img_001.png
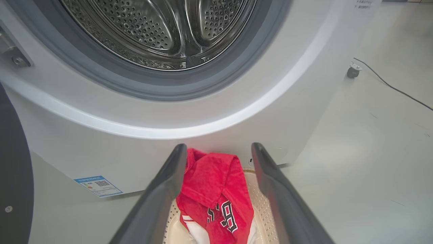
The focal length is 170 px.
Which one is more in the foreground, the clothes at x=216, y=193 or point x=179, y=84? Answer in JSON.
{"value": "point x=179, y=84"}
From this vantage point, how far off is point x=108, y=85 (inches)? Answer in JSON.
{"value_in": 9.9}
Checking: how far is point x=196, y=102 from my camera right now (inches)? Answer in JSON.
{"value_in": 11.9}
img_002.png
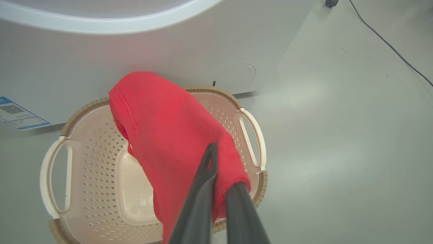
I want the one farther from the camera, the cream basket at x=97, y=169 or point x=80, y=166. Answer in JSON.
{"value": "cream basket at x=97, y=169"}
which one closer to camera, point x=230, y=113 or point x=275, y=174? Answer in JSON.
{"value": "point x=230, y=113"}
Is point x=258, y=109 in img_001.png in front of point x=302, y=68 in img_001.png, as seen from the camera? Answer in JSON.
{"value": false}
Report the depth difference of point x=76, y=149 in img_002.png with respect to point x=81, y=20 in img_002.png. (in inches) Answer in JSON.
{"value_in": 1.9}
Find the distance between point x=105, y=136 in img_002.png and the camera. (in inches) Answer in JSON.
{"value_in": 11.9}
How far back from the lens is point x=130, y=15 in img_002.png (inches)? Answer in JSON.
{"value_in": 8.3}
